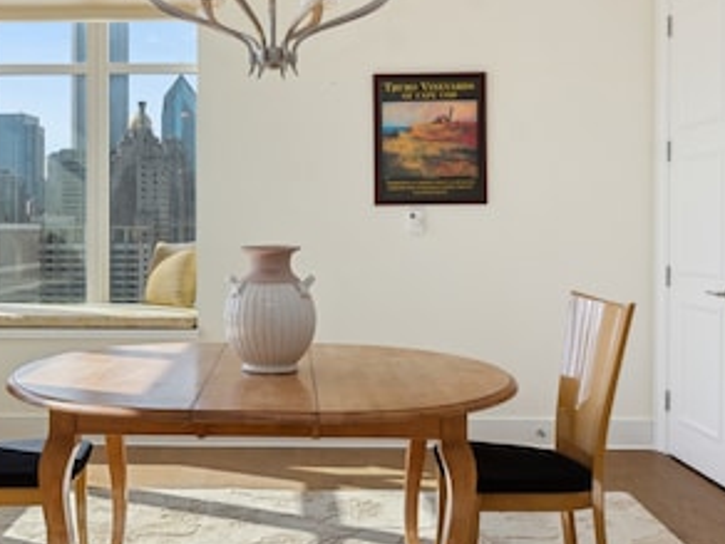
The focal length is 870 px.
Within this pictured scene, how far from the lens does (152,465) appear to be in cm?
411

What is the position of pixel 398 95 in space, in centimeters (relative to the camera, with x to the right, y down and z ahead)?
(18, -91, 446)

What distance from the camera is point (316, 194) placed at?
14.7 ft

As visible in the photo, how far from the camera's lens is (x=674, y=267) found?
14.5 feet

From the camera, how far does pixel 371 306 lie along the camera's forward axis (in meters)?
4.54

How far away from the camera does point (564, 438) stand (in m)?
2.72

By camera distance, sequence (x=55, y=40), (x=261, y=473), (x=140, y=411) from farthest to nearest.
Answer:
(x=55, y=40) → (x=261, y=473) → (x=140, y=411)

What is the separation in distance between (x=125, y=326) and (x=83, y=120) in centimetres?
132

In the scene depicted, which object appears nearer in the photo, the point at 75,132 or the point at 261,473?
the point at 261,473

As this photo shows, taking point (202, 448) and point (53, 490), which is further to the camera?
point (202, 448)

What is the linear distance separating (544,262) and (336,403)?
2651 millimetres

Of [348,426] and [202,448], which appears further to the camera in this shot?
[202,448]

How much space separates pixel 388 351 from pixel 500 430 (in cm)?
187

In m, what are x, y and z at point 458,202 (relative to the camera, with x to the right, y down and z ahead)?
(0.48, -0.36, 4.52)

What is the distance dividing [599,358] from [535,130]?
2222 millimetres

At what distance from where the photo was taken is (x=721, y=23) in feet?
12.9

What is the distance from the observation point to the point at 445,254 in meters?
4.55

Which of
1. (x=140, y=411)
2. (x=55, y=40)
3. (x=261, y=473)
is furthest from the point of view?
(x=55, y=40)

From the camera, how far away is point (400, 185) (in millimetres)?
4496

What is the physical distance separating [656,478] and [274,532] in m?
1.87

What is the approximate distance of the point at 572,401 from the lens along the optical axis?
8.84 ft

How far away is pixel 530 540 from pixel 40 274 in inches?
125

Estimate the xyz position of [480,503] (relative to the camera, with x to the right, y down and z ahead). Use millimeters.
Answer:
(303, 606, 2361)
